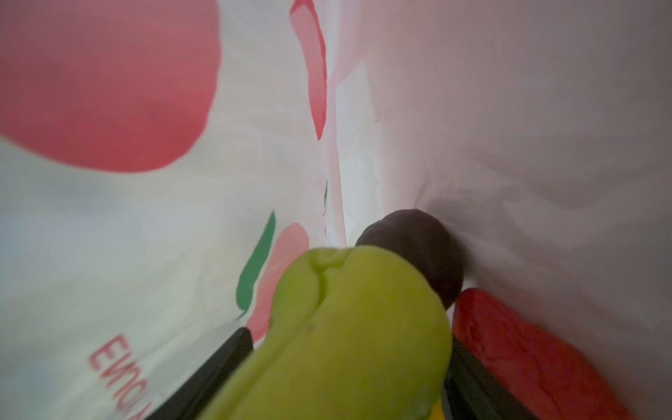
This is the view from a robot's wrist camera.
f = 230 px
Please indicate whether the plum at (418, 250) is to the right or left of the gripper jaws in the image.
Right.
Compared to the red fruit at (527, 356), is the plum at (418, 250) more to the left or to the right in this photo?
Left.
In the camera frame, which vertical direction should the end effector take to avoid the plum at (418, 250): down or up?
Down.
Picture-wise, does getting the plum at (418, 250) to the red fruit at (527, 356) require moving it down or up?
Down.
